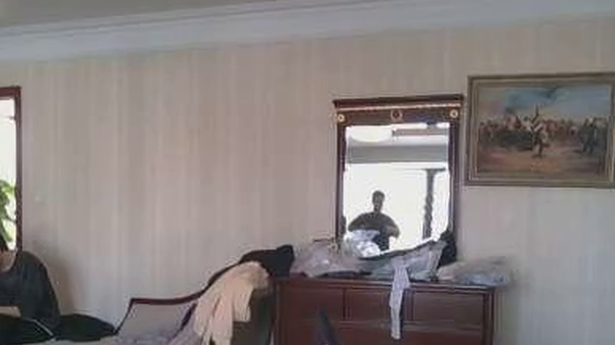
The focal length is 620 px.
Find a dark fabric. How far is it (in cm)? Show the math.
Position in the image: (21, 286)
Opposite edges: (10, 269), (53, 330)
Span in the image = sqrt((53 - 10)^2 + (330 - 269)^2) = 75 px
True span ≈ 47.2 cm
Distance from the camera = focal length * true span / span in the image = 620 * 47.2 / 75 = 390.2 cm
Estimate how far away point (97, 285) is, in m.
4.374
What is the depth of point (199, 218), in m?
4.100
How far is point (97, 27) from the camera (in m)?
4.255
